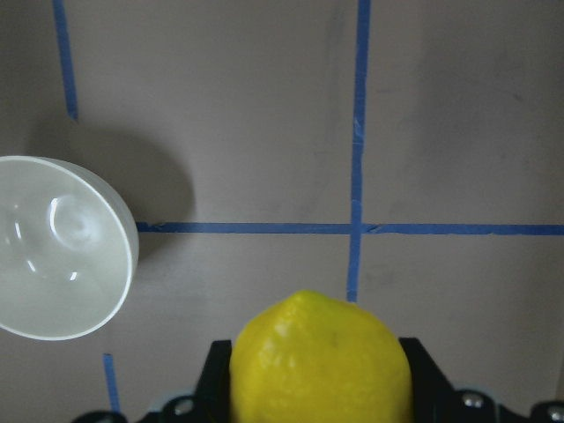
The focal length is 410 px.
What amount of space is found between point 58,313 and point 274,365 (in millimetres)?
303

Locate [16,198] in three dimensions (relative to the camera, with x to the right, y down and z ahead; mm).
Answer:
(-231, -11, 352)

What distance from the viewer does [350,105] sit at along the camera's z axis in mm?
340

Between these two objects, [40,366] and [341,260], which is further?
[40,366]

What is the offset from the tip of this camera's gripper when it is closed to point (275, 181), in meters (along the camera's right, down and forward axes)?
(-0.019, -0.084, 0.200)

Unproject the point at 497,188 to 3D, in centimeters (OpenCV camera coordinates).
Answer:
(18.5, -2.0, 35.6)

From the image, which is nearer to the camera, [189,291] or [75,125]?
[75,125]

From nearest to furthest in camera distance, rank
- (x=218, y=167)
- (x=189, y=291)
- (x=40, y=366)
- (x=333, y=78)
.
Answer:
(x=333, y=78), (x=218, y=167), (x=189, y=291), (x=40, y=366)

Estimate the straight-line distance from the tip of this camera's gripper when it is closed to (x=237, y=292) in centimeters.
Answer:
24.0

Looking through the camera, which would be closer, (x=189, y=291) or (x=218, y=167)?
(x=218, y=167)

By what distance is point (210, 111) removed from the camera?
1.130 feet

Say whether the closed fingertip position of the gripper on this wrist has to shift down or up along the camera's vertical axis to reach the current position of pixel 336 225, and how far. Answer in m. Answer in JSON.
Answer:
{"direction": "up", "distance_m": 0.045}

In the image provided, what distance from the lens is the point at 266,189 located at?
363 mm

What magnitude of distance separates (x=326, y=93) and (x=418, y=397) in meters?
0.259

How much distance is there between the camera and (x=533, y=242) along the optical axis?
36.9 cm

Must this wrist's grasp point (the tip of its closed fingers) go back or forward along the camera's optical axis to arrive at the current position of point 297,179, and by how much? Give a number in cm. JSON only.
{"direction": "forward", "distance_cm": 19.9}

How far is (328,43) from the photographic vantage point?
0.326 m

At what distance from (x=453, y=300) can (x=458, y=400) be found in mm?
304

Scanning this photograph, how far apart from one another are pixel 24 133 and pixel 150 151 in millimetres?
111

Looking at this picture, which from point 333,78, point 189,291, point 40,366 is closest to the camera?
point 333,78

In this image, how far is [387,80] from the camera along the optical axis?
0.333m

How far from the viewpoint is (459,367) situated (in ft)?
1.343

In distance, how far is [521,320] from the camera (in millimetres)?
392

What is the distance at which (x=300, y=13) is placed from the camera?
12.62 inches

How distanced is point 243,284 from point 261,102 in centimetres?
16.8

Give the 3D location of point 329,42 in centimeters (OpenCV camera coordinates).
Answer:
(3.6, -13.4, 32.6)

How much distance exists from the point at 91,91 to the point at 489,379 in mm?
463
